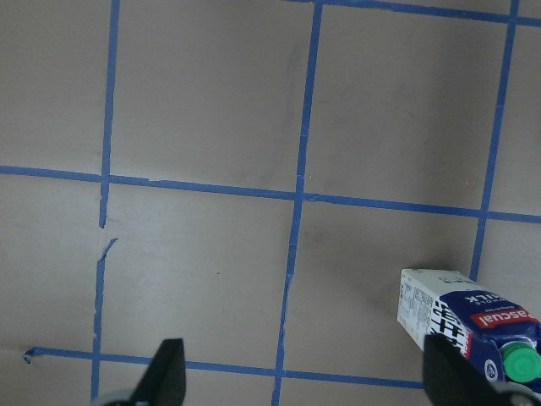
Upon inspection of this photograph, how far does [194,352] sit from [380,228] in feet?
0.959

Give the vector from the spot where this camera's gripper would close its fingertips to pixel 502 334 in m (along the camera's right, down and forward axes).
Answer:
(0.180, 0.052, 0.166)

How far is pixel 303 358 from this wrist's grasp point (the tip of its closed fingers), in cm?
39.2

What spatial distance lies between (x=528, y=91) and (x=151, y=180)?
478 mm

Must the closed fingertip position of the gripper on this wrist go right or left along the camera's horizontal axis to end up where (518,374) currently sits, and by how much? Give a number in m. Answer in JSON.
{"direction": "right", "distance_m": 0.189}

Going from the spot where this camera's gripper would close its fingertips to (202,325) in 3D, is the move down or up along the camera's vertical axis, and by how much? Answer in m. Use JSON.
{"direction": "down", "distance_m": 0.103}

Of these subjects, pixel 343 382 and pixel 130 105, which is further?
pixel 343 382

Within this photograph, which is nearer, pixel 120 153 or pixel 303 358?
pixel 120 153

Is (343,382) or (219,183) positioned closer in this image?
(219,183)

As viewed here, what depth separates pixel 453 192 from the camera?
496mm

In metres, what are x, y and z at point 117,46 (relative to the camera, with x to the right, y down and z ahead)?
(-0.186, -0.189, 0.472)

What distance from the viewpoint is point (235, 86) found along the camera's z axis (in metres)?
0.478

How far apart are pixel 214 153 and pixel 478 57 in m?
0.341

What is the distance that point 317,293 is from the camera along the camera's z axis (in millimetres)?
511

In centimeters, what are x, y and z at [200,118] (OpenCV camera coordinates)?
(-8.8, -10.3, 48.3)

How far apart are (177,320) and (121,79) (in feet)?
1.024

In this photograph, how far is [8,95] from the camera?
0.479m

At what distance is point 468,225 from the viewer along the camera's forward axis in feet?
1.644

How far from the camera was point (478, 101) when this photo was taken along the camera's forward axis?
481 mm

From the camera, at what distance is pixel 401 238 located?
503mm

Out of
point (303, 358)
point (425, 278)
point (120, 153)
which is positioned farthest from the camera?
point (303, 358)

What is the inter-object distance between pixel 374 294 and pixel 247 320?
17.0cm

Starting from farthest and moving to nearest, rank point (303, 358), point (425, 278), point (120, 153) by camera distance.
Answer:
1. point (303, 358)
2. point (120, 153)
3. point (425, 278)

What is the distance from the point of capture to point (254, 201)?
1.628ft

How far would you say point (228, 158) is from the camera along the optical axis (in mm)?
489

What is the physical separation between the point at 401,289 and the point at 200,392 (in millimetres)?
300

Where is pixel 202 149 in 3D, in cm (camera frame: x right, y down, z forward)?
(-8.7, -6.7, 48.8)
